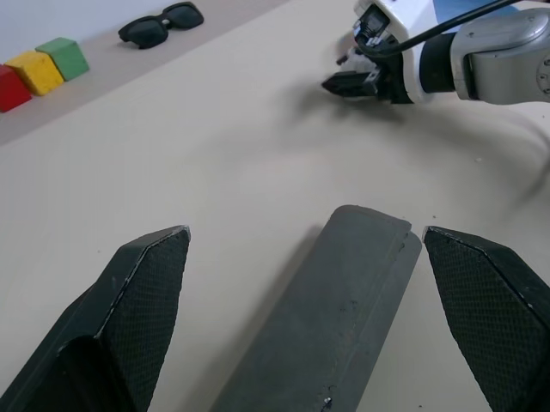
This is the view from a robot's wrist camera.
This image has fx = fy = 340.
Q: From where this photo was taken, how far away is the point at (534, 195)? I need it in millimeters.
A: ~253 millimeters
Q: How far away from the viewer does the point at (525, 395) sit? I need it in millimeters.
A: ~62 millimeters
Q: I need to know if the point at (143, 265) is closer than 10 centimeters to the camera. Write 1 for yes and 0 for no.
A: 1
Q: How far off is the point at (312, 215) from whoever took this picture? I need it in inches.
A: ~10.0 inches
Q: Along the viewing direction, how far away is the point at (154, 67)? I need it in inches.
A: ~17.8 inches
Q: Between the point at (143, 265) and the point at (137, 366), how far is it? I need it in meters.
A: ~0.020 meters
